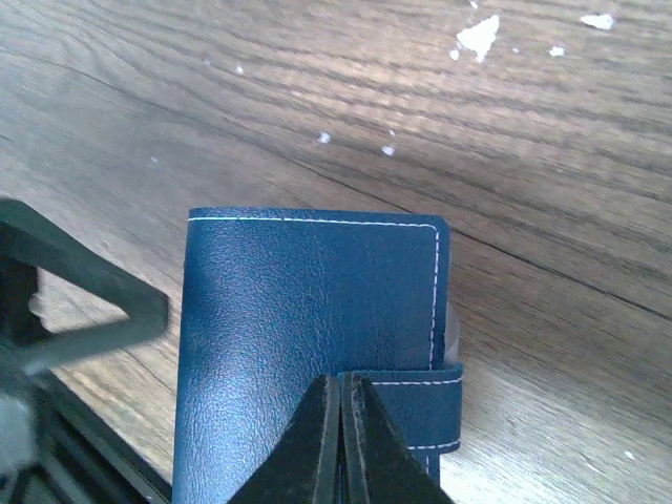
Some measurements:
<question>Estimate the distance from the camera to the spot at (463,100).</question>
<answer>approximately 17.0 cm</answer>
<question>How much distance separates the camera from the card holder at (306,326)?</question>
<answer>approximately 10.3 cm</answer>
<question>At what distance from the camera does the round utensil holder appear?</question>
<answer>round utensil holder not found</answer>
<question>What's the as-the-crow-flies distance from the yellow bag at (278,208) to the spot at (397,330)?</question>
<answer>yellow bag not visible</answer>
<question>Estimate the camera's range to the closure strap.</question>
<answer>approximately 10.5 cm</answer>
